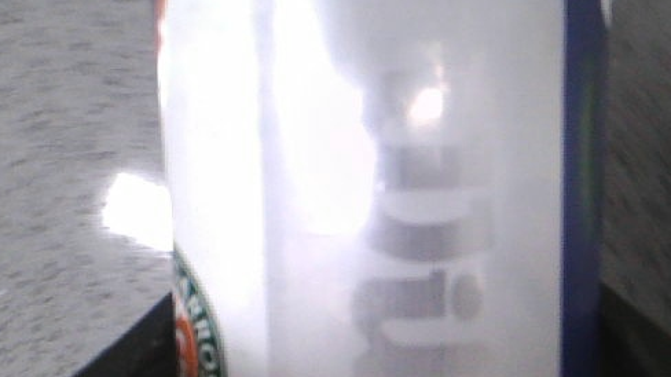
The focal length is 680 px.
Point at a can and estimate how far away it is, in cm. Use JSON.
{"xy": [381, 59], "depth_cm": 8.2}
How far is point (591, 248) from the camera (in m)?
0.10
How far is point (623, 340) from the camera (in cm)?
9.0
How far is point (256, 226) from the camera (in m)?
0.09
